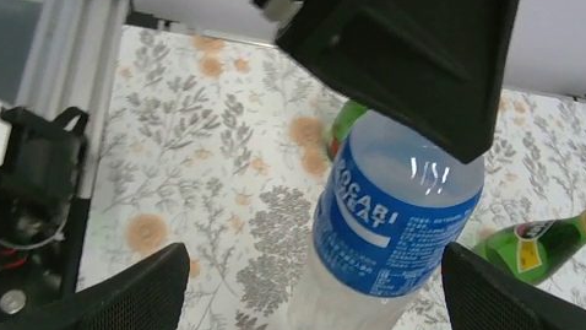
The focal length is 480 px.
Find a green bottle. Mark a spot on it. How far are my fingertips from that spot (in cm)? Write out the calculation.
Where the fingertips would meet: at (313, 252), depth ≈ 14.9 cm
Green bottle: at (533, 249), depth ≈ 46.0 cm
Forward = object depth - fingertip depth = 46.0 - 14.9 = 31.1 cm
Right of the fingertips ≈ 20.8 cm
Down from the fingertips ≈ 3.7 cm
Total distance = √(forward² + right² + down²) = √(31.1² + 20.8² + 3.7²) = 37.6 cm
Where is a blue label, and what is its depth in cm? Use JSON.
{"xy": [381, 243], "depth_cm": 19.2}
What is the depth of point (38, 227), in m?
0.37
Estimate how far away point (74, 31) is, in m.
0.55
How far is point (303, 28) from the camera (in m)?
0.12
